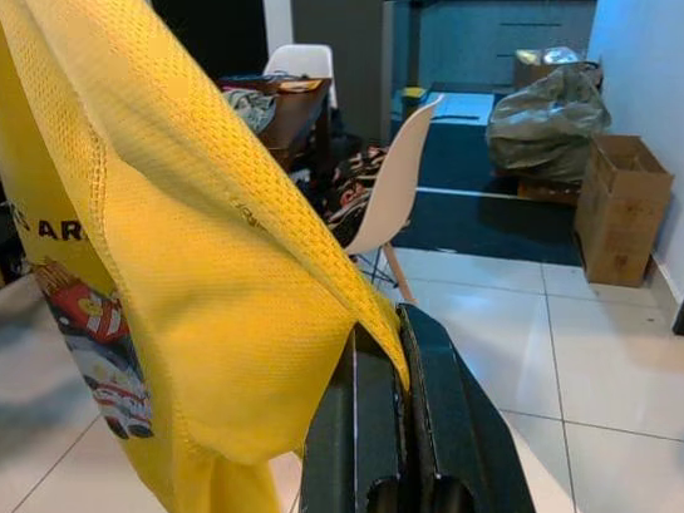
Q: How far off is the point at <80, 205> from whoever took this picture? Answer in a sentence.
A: In camera coordinates, the point at <80, 205> has a depth of 12.6cm.
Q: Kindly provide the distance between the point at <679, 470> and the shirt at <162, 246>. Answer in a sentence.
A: The direct distance between the point at <679, 470> and the shirt at <162, 246> works out to 126.7cm.
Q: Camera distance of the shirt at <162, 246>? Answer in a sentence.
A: The camera is separated from the shirt at <162, 246> by 11.5cm.
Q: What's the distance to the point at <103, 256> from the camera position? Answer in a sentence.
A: The depth of the point at <103, 256> is 12.3cm.
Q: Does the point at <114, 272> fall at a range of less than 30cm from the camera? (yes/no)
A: Yes.
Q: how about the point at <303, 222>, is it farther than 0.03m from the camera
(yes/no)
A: Yes.
